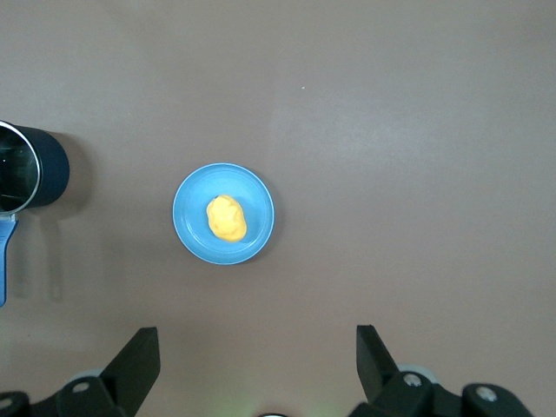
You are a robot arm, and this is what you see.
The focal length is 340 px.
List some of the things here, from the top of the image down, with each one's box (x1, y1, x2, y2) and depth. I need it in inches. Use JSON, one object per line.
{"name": "dark blue pot", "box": [0, 121, 70, 307], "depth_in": 26.6}
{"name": "blue plate", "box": [173, 163, 275, 265], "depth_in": 25.8}
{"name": "yellow food piece", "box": [207, 195, 247, 242], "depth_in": 24.2}

